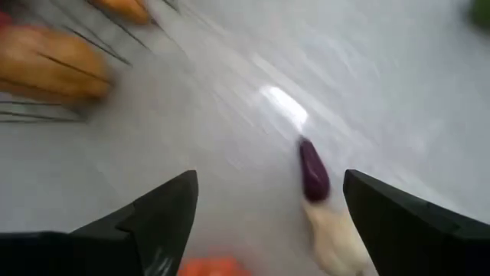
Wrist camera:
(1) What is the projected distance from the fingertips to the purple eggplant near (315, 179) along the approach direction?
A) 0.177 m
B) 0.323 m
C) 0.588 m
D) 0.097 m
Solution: D
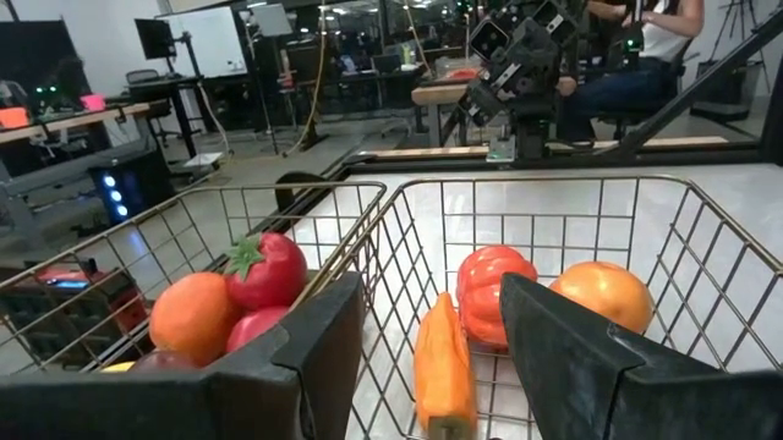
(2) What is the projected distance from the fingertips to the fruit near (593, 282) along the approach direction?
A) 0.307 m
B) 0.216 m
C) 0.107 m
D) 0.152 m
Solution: D
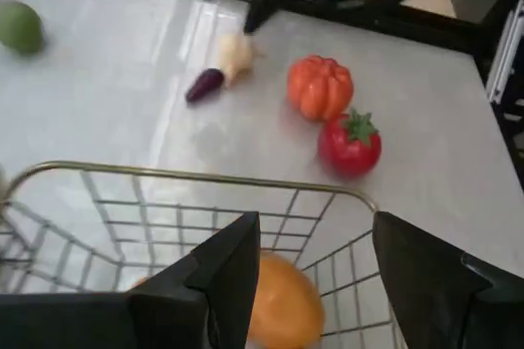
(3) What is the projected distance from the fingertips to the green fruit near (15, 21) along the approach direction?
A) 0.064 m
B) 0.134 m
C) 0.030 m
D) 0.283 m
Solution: D
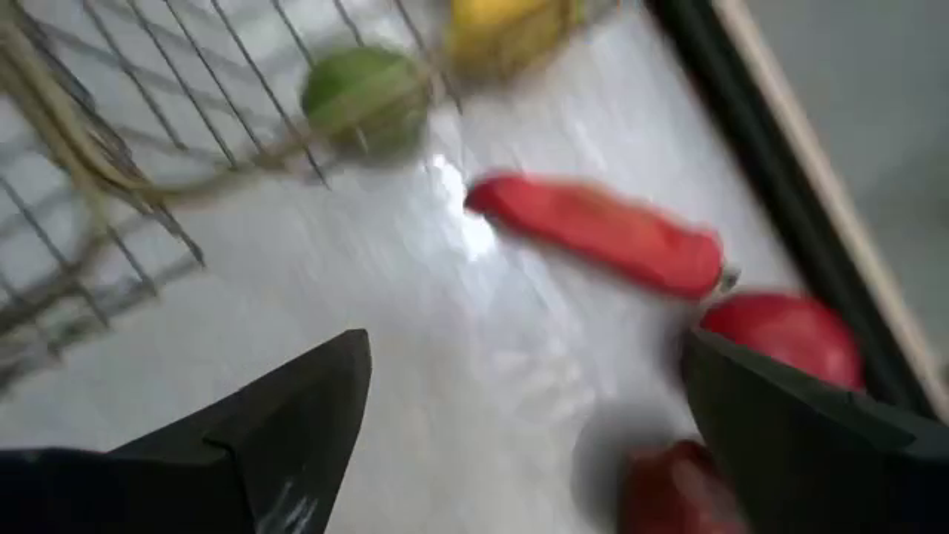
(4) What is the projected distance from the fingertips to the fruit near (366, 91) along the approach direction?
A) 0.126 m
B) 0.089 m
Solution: A
